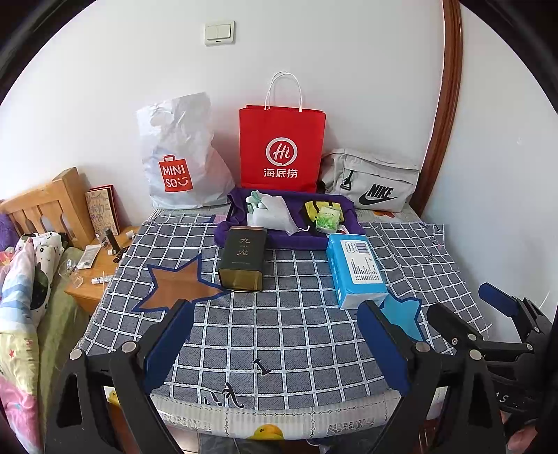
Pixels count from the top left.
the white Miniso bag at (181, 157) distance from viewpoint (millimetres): 452
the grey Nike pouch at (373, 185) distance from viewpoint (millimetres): 597
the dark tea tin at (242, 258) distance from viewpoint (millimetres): 380
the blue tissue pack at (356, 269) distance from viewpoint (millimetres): 382
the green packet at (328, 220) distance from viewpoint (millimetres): 525
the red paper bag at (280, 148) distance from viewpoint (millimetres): 543
